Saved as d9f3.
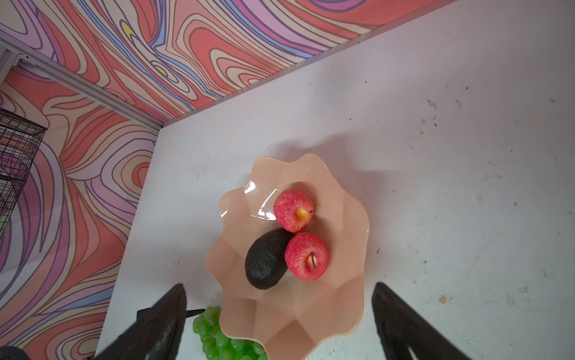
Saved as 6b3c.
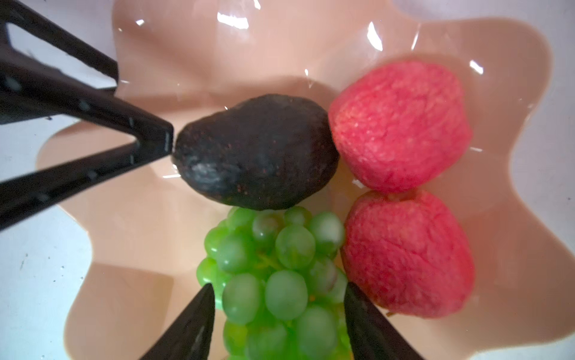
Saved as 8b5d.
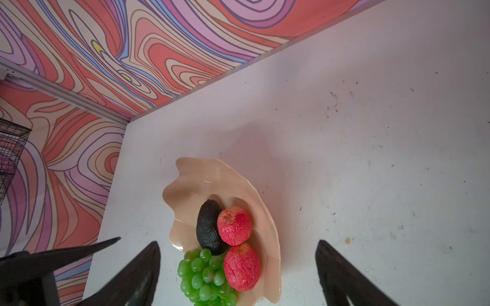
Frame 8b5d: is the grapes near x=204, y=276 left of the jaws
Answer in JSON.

{"estimate": true}

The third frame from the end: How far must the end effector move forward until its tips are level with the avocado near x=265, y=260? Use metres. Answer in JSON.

{"estimate_m": 0.141}

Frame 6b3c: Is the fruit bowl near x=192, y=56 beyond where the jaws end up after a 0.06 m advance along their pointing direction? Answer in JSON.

{"estimate": true}

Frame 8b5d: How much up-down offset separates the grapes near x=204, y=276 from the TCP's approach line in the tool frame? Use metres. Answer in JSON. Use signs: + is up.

{"up_m": -0.197}

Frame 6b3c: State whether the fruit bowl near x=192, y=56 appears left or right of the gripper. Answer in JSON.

{"estimate": "left"}

